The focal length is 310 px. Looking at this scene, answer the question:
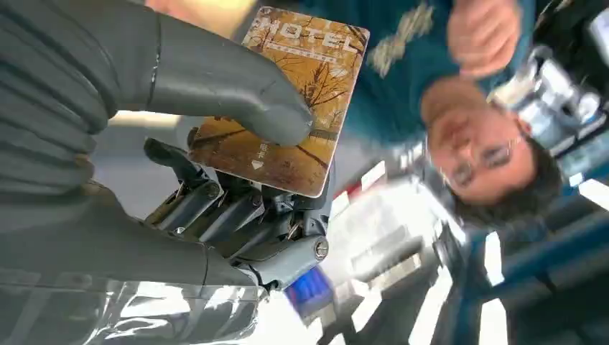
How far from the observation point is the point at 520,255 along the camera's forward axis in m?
3.526

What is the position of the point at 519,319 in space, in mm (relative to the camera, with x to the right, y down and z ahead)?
(2064, 1391, 2956)

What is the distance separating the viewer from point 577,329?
8.303 ft

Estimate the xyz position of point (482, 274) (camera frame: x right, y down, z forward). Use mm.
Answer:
(2134, 1196, 3711)

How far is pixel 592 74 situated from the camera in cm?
137.2

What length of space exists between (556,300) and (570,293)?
0.131 m

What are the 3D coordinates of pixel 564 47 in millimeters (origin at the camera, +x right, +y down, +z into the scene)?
(1155, -570, 1367)

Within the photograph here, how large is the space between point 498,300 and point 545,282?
0.483 metres

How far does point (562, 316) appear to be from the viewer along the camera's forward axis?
270.1cm

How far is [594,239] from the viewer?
308.1 centimetres

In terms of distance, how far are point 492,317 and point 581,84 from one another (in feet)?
7.999

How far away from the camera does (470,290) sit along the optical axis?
3.510 m

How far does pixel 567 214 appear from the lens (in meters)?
3.422

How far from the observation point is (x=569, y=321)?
2636 mm

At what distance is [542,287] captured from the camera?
3.119 metres
